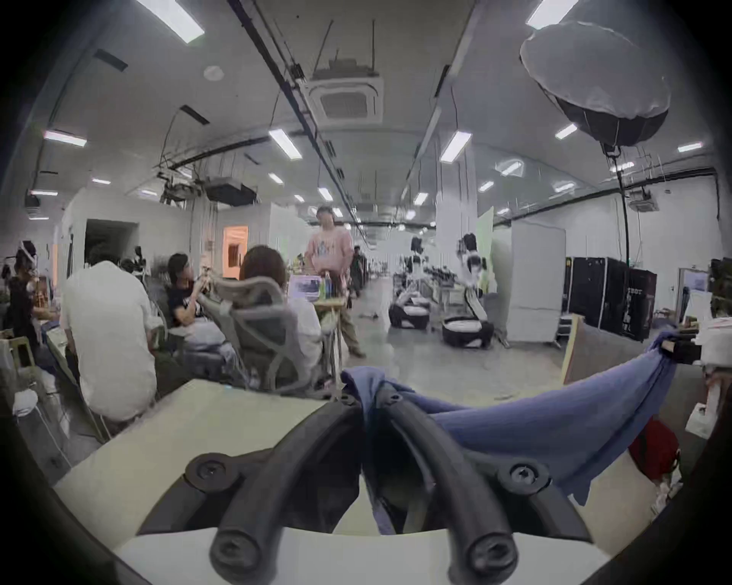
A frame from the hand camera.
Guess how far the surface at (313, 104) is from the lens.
~2.16 m
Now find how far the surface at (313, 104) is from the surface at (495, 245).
~3.53 m
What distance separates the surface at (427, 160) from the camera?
~5.50 m
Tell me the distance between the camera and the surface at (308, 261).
~2.43 m
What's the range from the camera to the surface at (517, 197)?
~5.47 m
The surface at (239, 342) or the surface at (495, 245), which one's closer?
The surface at (239, 342)
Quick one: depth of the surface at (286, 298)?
~0.80 m
